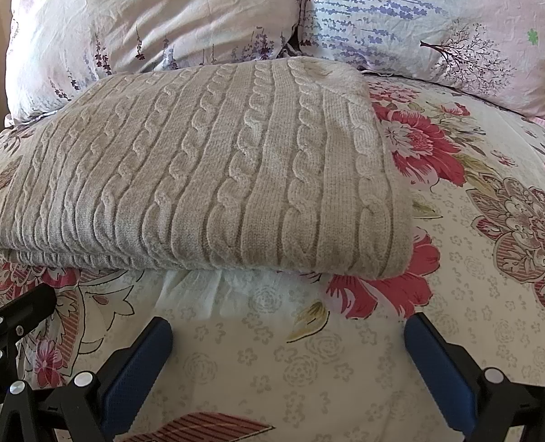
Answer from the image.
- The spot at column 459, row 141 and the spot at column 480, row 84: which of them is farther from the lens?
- The spot at column 480, row 84.
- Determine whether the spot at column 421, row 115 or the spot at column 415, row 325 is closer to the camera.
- The spot at column 415, row 325.
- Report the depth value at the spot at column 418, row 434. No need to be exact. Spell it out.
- Seven centimetres.
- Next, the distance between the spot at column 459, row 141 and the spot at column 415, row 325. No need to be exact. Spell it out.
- Twenty centimetres.
